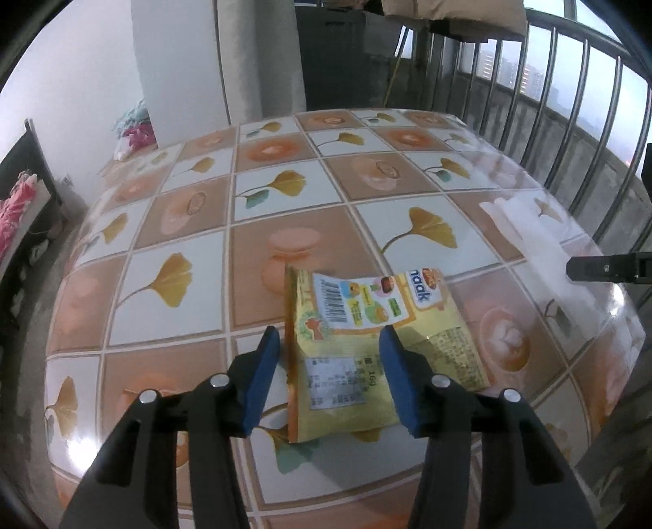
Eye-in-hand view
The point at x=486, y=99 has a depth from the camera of 32.8 inches.
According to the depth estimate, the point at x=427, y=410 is 2.5 inches from the camera.
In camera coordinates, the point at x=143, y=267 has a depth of 6.5 inches.
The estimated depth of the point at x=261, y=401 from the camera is 3.2 inches.
